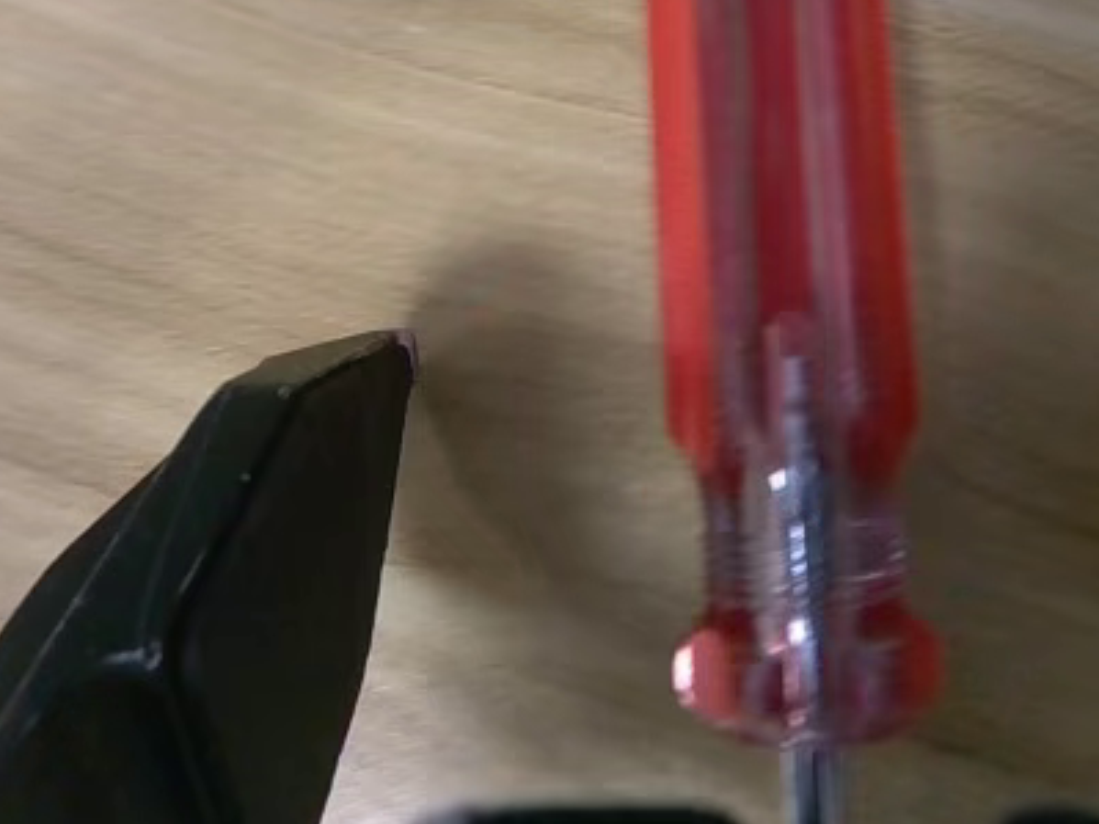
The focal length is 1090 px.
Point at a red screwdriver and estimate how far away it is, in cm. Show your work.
Pixel: (805, 660)
Edge pixels: (666, 327), (911, 318)
Apparent span = sqrt((911 - 666)^2 + (327 - 318)^2) = 245 px
Actual span: about 2.1 cm
Distance = focal length * actual span / apparent span = 1090 * 2.1 / 245 = 9.3 cm
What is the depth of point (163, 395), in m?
0.109
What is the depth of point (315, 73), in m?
0.117
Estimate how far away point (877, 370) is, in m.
0.091
